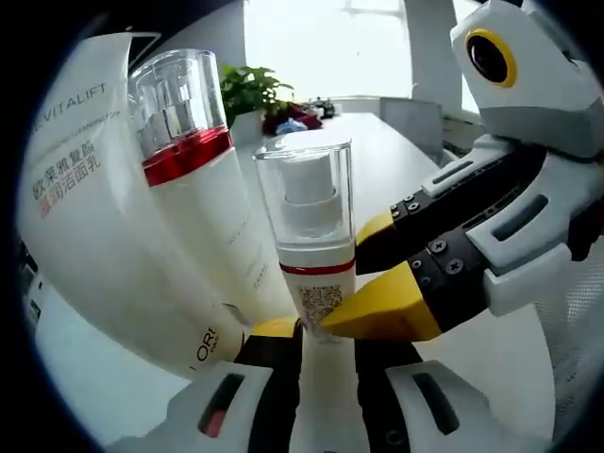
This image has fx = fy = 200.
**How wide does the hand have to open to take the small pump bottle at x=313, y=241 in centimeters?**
2.8 centimeters

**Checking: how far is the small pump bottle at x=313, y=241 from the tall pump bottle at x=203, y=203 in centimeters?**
4.2 centimeters

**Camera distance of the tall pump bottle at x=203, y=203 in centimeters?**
6.2 centimeters

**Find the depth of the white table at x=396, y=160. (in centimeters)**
38.2 centimeters

